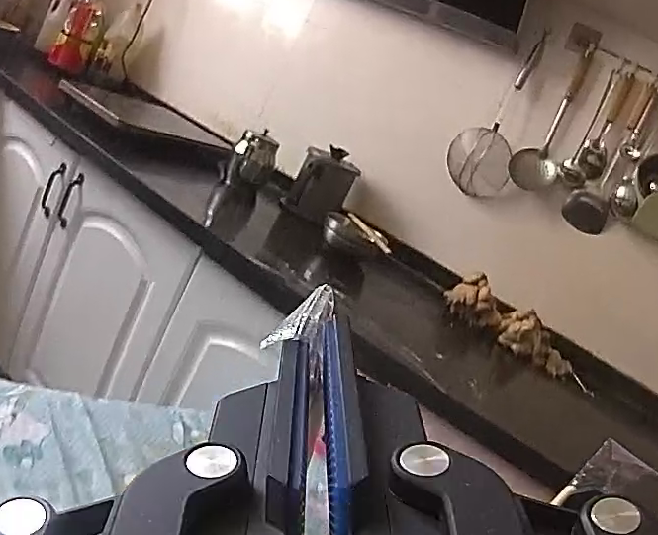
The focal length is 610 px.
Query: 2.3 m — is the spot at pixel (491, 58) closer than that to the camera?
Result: yes
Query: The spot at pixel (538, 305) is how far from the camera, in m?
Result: 1.30 m
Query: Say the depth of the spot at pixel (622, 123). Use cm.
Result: 119 cm
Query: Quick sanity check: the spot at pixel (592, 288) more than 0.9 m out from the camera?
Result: yes
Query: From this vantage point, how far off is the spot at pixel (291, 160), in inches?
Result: 62 in
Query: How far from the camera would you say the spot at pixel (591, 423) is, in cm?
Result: 95 cm
